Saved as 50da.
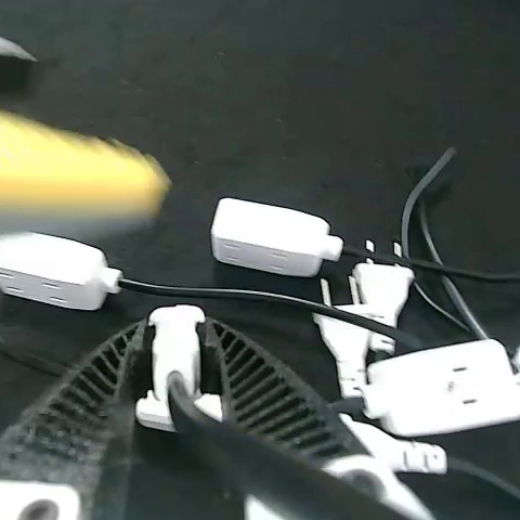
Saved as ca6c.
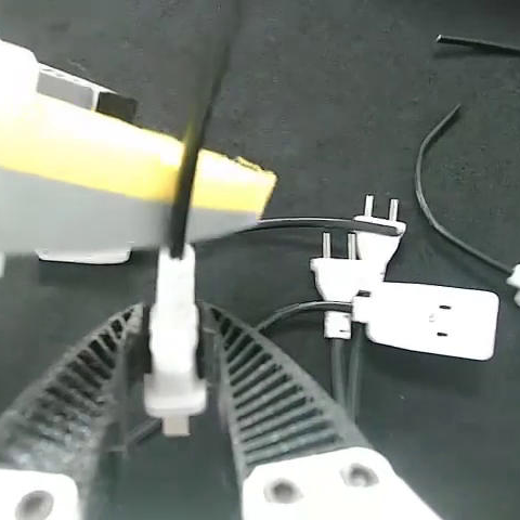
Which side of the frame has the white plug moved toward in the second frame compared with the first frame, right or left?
Right.
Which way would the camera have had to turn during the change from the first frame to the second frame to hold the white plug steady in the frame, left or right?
Right.
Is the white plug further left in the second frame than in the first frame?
No.
